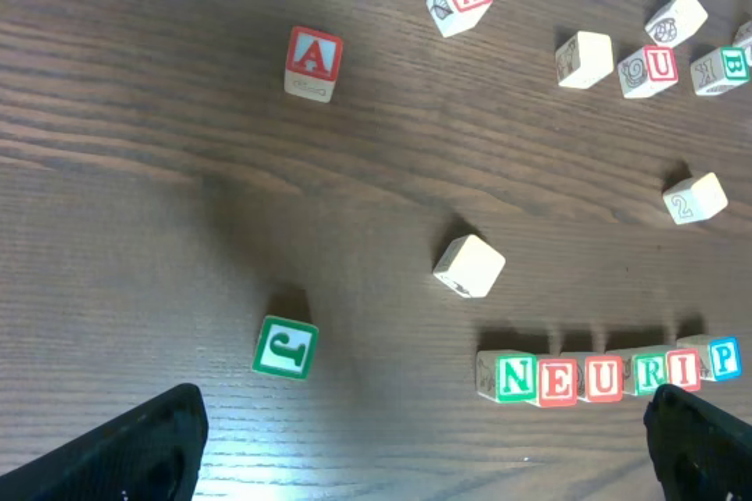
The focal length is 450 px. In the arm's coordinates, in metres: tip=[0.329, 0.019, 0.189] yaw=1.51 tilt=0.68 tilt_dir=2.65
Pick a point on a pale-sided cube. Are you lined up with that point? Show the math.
Pale-sided cube: at (584, 56)
Spot straight below the gripper: (316, 349)
Gap right in the image ≈ 0.180 m
Gap up in the image ≈ 0.214 m
Image right, in the arm's axes = (cos(yaw), sin(yaw)) = (cos(1.51), sin(1.51)) = (0.061, 0.998)
Image up, in the arm's axes = (-sin(yaw), cos(yaw)) = (-0.998, 0.061)
Move = gap right × image right + gap up × image up = 0.180 × (0.061, 0.998) + 0.214 × (-0.998, 0.061) = (-0.203, 0.193) m
New position = tip + move = (0.329, 0.019) + (-0.203, 0.193) = (0.126, 0.212) m
Distance to move = √((-0.203)² + 0.193²) = 0.280 m
Lined up (within 0.02 m)? 0.280 ≥ 0.02, so no
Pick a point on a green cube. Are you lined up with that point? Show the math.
Green cube: at (287, 341)
Spot straight below the gripper: (316, 349)
Gap right in the image ≈ -0.018 m
Gap up in the image ≈ 0.006 m
Image right, in the arm's axes = (cos(yaw), sin(yaw)) = (cos(1.51), sin(1.51)) = (0.061, 0.998)
Image up, in the arm's axes = (-sin(yaw), cos(yaw)) = (-0.998, 0.061)
Move = gap right × image right + gap up × image up = -0.018 × (0.061, 0.998) + 0.006 × (-0.998, 0.061) = (-0.007, -0.018) m
New position = tip + move = (0.329, 0.019) + (-0.007, -0.018) = (0.322, 0.001) m
Distance to move = √((-0.007)² + (-0.018)²) = 0.019 m
Lined up (within 0.02 m)? 0.019 < 0.02, so yes
